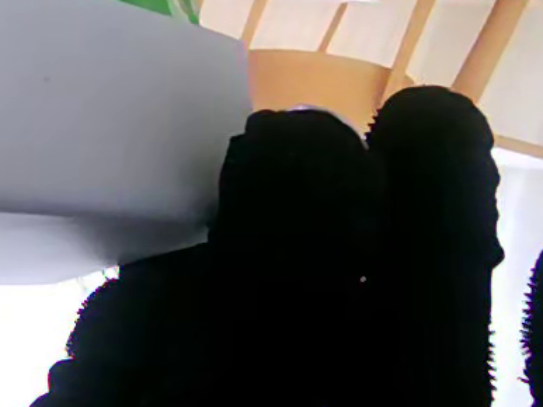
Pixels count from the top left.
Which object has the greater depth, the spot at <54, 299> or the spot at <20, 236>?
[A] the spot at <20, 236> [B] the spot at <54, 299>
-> [B]
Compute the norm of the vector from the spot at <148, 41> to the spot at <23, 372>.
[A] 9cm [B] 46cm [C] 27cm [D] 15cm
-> [B]
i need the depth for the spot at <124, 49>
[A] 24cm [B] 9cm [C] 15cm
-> [B]
